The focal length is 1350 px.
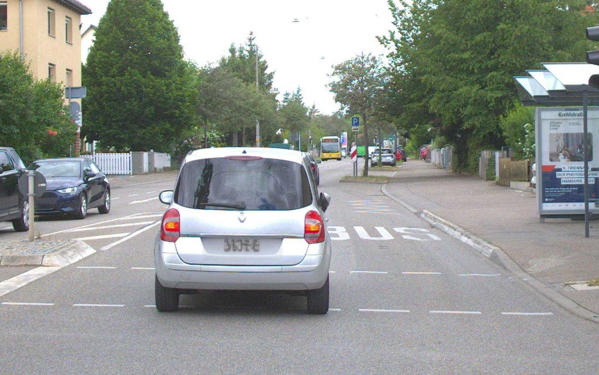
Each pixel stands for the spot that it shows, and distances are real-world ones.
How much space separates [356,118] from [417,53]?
4258 millimetres

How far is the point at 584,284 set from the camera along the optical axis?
15857mm

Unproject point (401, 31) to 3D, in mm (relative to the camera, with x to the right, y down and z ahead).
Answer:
(4553, -6907, 60083)

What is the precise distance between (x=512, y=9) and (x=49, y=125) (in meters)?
19.7

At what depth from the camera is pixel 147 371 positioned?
31.6ft

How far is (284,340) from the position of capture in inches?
441

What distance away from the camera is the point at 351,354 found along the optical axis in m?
10.6

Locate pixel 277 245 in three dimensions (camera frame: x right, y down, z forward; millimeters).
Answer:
(-196, 513, 11934)

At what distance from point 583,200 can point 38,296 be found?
45.3 ft

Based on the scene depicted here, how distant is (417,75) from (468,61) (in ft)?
11.0

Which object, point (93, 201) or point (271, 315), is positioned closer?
point (271, 315)

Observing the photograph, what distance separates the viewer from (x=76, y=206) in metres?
30.6

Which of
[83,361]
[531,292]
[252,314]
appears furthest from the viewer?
[531,292]

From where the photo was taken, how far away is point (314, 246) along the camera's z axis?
11.9m

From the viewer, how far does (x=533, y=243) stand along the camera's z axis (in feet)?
67.2

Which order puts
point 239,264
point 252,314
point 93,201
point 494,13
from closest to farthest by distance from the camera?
point 239,264 < point 252,314 < point 93,201 < point 494,13

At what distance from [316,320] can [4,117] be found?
131 feet

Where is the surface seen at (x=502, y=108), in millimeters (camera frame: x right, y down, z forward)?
(8275, -3210, 54992)

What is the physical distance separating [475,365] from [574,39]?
1898 inches

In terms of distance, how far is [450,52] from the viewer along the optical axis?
57.8 m

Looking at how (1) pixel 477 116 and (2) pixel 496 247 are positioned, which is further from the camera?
(1) pixel 477 116

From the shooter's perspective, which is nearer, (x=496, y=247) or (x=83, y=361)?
(x=83, y=361)

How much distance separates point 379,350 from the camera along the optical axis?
35.2ft
